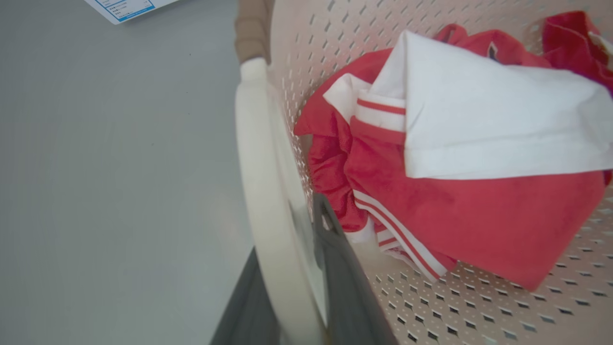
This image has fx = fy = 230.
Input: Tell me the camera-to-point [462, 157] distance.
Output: 14.9cm
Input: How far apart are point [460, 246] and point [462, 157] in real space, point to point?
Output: 5.9cm
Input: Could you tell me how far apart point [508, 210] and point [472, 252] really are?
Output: 3.6cm
